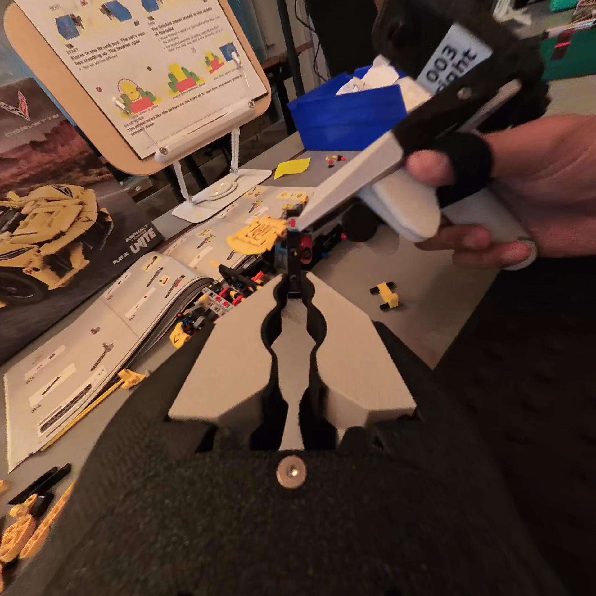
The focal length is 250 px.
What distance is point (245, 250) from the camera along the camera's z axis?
10.30 inches

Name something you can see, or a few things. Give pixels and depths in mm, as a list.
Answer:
- car [251, 235]: 278 mm
- small black sub-assembly [295, 258]: 147 mm
- blue bin [348, 115]: 481 mm
- stand [205, 135]: 440 mm
- open instruction booklet [129, 306]: 358 mm

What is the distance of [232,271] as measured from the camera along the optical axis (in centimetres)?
28.2

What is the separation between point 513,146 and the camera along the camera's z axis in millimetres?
122

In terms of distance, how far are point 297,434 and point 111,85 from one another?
1.804 ft

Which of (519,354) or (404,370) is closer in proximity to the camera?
(404,370)

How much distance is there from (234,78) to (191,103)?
0.336 ft

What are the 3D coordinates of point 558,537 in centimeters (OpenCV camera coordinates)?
(11.2, 10.3, 10.7)

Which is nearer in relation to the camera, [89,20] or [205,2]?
[89,20]

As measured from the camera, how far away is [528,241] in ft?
0.53

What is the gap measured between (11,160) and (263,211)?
1.130 ft

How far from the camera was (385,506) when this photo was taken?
45mm

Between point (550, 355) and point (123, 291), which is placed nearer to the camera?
point (550, 355)

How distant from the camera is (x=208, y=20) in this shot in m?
0.44

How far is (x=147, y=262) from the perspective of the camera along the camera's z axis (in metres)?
0.42

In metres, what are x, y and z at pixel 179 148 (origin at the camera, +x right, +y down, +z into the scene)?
(-0.200, -0.253, 0.422)

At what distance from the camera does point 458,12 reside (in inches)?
5.87

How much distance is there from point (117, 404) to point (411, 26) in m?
0.40
